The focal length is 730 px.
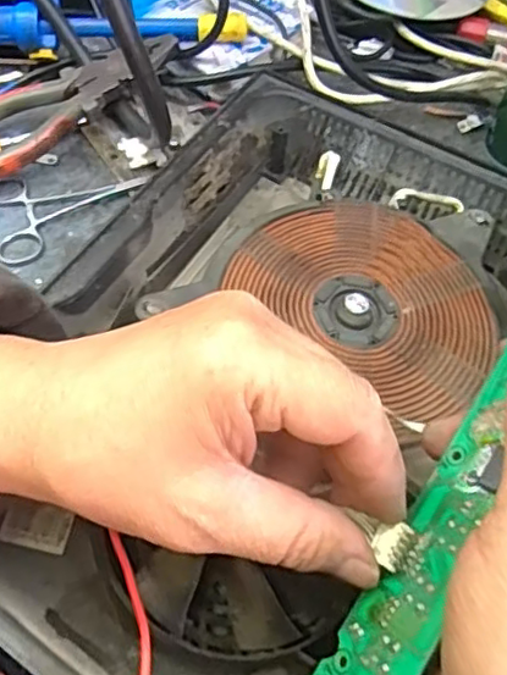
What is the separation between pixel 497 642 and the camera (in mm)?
211

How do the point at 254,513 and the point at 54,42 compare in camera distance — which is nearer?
the point at 254,513

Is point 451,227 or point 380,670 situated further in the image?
point 451,227

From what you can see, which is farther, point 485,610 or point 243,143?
point 243,143

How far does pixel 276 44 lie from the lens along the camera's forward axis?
1.680 ft

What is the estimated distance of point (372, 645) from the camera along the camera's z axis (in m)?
0.258

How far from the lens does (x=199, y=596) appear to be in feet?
1.131

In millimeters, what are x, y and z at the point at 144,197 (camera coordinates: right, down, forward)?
(-62, -81, 407)

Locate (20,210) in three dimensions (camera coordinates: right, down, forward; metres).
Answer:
(-0.150, -0.082, 0.455)

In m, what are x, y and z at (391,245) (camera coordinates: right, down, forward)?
(0.075, -0.051, 0.398)

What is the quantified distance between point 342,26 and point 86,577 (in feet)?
1.432

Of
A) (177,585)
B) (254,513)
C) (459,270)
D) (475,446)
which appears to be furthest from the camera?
(459,270)

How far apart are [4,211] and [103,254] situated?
0.110 m

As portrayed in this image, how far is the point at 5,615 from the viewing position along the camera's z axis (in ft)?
0.987

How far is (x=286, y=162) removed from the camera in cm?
47.7

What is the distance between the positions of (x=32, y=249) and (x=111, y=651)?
0.757ft

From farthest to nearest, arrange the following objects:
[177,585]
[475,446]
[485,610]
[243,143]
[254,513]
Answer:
[243,143] > [177,585] > [475,446] > [254,513] > [485,610]

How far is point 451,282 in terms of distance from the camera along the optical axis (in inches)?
15.22

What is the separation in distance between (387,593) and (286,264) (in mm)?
176

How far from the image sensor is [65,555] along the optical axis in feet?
1.106

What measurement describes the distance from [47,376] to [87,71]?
296 millimetres

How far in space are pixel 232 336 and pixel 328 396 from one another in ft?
0.112

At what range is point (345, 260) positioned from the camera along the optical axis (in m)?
0.391
